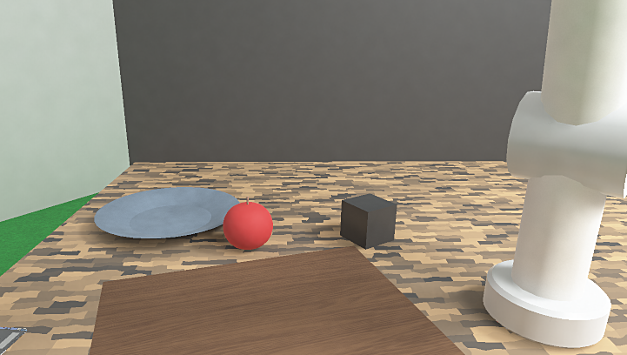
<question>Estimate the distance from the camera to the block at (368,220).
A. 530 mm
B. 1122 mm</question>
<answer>A. 530 mm</answer>
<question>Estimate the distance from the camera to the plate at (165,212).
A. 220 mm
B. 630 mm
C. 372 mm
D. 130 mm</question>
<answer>B. 630 mm</answer>
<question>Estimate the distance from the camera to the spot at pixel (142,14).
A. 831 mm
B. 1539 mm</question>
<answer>A. 831 mm</answer>
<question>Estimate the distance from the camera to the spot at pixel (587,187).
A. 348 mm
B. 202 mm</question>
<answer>A. 348 mm</answer>
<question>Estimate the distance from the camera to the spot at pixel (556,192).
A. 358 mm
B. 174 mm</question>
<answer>A. 358 mm</answer>
